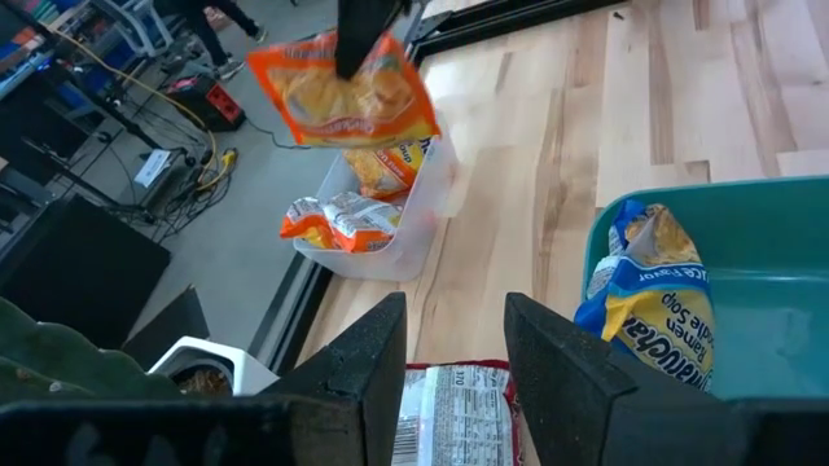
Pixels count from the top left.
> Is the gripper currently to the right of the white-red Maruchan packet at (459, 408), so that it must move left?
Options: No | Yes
No
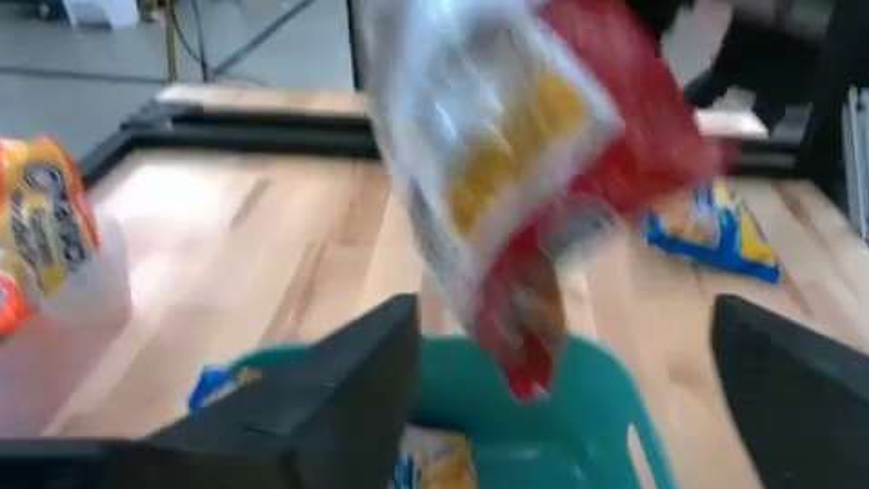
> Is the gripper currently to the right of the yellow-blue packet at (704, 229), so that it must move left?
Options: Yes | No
No
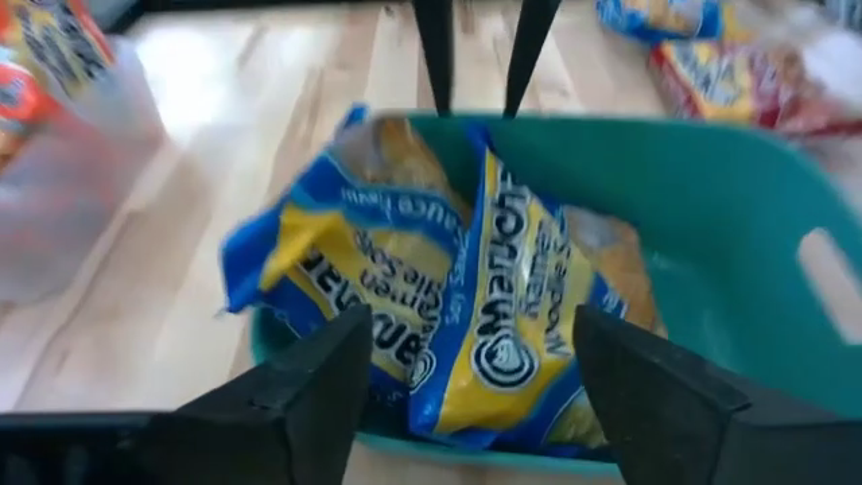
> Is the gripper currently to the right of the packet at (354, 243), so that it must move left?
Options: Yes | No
Yes
